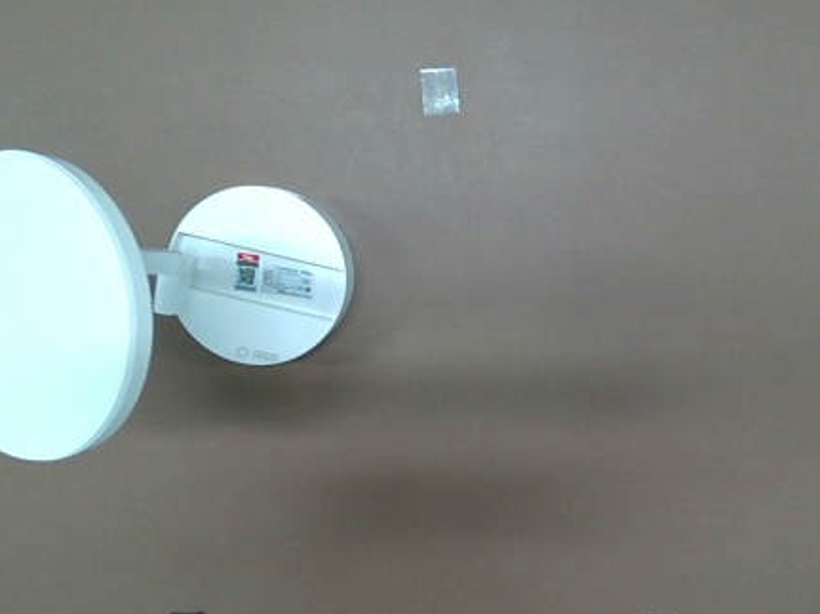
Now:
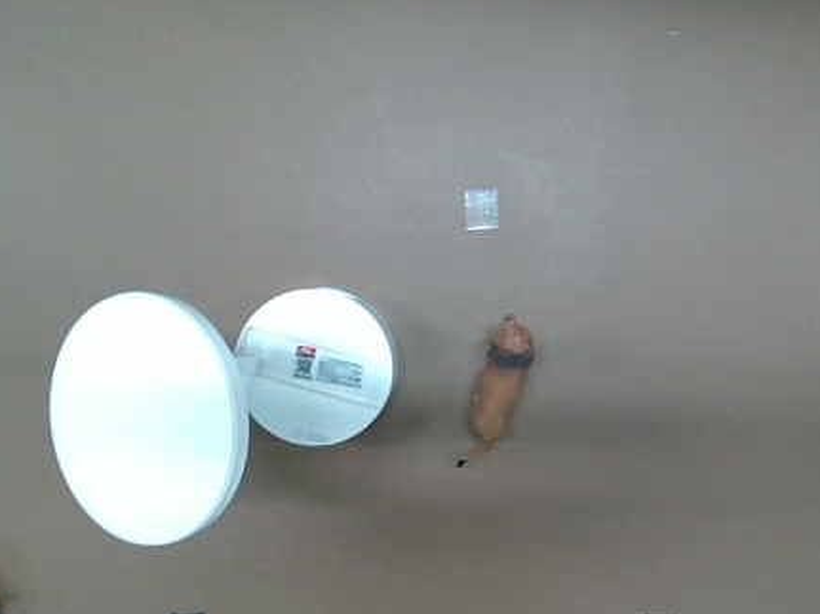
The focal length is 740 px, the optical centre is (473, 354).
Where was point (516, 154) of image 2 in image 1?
[477, 27]
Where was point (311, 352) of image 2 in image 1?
[253, 260]
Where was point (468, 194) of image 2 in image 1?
[425, 75]
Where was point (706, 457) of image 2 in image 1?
[699, 364]
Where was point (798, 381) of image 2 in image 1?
[797, 276]
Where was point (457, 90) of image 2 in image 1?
out of view
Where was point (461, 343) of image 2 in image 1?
[423, 246]
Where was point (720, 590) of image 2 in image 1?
[716, 509]
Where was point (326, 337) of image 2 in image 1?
[270, 241]
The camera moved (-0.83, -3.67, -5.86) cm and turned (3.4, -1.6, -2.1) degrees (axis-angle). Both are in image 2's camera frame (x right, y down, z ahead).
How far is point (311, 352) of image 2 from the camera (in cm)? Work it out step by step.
Same point in image 1: (253, 260)
Lens distortion: small
Corrected for the turn = (253, 260) rotated by (-3.4, 1.6, 2.1) degrees = (279, 297)
Shift in y = 297 - 352 = -55 px
Pixels from centre = 297 - 354 = -57 px
Depth = (focal length × move down - pixels from centre × move ahead) / shift = (740 × (-3.67) - (-57) × (-5.86)) / (-55) = (-2715.8 - 334.02) / (-55) = -3049.82 / (-55) = 55.5 cm
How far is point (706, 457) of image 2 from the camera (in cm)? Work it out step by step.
Same point in image 1: (699, 364)
Lens distortion: small
Corrected for the turn = (699, 364) rotated by (-3.4, 1.6, 2.1) degrees = (721, 417)
Shift in y = 417 - 457 = -40 px
Pixels from centre = 417 - 354 = 63 px
Depth = (focal length × move down - pixels from centre × move ahead) / shift = (740 × (-3.67) - 63 × (-5.86)) / (-40) = (-2715.8 - (-369.18)) / (-40) = -2346.62 / (-40) = 58.7 cm
